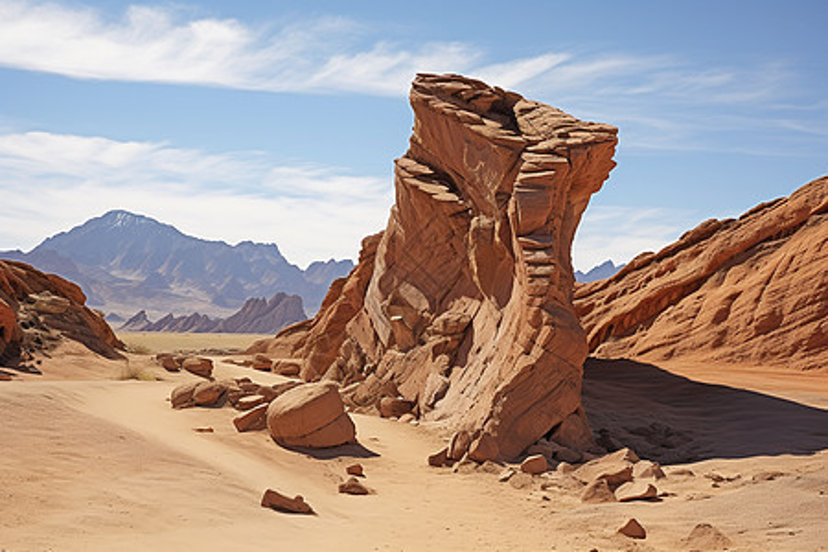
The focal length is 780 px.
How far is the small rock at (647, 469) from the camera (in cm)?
910.9
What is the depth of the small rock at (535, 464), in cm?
971.1
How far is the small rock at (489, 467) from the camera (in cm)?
1002.3
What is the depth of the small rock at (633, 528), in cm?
671.5
